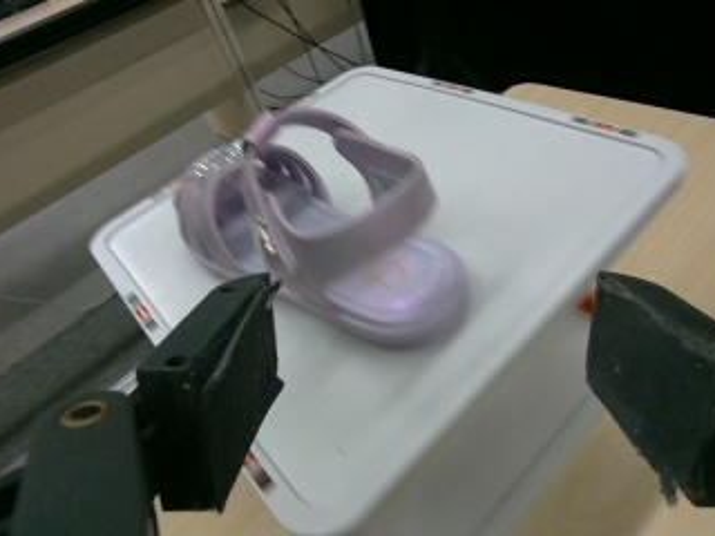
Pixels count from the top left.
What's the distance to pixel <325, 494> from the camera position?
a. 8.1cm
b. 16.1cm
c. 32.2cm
b
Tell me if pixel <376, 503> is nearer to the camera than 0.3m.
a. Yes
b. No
a
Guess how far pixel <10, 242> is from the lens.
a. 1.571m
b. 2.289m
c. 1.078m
b
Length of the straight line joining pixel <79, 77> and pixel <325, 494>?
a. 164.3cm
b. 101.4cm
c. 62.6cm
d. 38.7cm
a
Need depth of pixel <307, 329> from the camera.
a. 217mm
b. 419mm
a
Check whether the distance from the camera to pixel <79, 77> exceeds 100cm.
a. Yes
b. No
a
